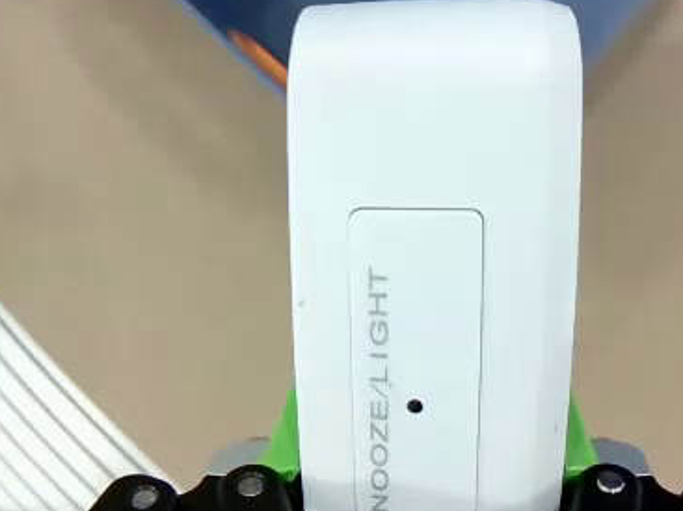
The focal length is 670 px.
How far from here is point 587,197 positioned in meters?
0.368

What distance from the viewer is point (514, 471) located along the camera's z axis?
104 millimetres

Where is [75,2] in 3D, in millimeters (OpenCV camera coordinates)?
(-179, -164, 404)

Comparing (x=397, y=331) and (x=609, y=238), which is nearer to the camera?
(x=397, y=331)

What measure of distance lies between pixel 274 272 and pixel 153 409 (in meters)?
0.123

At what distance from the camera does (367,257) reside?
102 mm

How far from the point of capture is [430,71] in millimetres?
96

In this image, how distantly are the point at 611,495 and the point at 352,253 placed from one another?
0.057 m

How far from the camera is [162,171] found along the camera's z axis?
40.3cm

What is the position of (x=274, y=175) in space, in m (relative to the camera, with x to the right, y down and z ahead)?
(-0.039, -0.046, 0.392)

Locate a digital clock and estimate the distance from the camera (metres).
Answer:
(434, 233), 0.100 metres

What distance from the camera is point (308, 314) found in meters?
0.106

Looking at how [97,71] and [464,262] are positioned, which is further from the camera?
[97,71]

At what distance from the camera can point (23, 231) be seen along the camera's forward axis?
421 mm

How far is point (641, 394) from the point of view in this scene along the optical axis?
0.373 metres

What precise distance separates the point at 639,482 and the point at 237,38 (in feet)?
0.920

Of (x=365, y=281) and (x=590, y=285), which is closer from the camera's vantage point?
(x=365, y=281)
